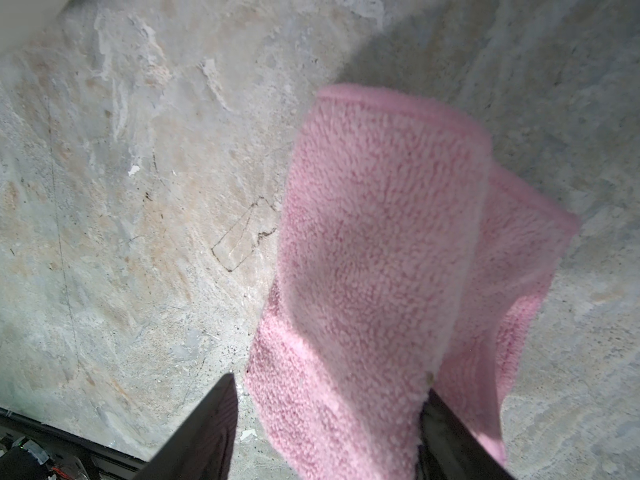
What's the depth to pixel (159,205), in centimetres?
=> I'd say 17.3 centimetres.
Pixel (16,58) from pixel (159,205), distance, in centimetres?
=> Estimated: 12.7 centimetres.
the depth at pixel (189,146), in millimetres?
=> 152 millimetres, roughly.
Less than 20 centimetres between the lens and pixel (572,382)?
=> Yes.
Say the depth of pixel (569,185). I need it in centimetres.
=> It's about 10.6 centimetres away.
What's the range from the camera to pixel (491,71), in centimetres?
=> 10.2 centimetres or so.
